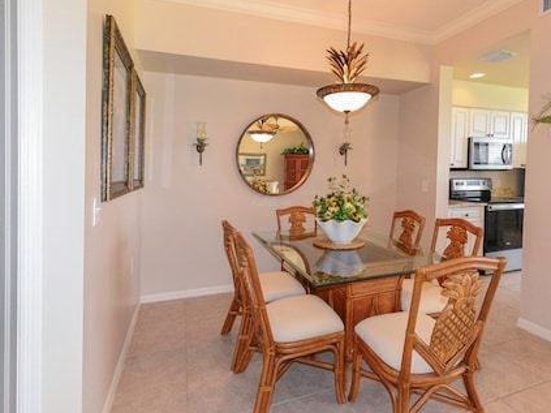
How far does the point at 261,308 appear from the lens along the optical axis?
67.9 inches

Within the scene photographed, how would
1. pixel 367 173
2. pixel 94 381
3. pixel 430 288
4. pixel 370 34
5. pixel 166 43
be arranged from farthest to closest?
pixel 367 173, pixel 370 34, pixel 166 43, pixel 430 288, pixel 94 381

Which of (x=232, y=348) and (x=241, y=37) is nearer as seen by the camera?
(x=232, y=348)

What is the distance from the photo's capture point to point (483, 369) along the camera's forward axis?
7.51 feet

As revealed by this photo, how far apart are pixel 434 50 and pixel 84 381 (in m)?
4.25

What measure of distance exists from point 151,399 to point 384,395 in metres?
1.38

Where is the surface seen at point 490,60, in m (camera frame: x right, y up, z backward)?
(2.31, 1.57, -3.68)

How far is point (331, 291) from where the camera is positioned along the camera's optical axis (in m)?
2.25

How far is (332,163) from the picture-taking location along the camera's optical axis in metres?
4.11

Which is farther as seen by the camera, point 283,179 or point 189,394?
point 283,179

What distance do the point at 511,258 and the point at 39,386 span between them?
5143 millimetres

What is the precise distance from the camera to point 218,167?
12.2ft

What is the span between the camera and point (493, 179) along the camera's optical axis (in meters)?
5.27

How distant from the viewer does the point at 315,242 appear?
2.62 meters

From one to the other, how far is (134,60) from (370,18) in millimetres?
2236

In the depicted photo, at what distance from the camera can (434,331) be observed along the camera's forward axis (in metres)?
1.42

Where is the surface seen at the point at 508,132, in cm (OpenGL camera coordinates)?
(341, 108, -497)

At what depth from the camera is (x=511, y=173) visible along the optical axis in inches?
212

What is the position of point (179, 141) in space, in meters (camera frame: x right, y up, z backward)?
(-0.99, 0.67, -3.56)

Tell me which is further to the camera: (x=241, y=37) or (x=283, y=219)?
(x=283, y=219)

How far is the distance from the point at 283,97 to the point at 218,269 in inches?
81.0

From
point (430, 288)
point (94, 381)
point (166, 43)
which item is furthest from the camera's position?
point (166, 43)

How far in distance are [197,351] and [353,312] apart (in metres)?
1.24
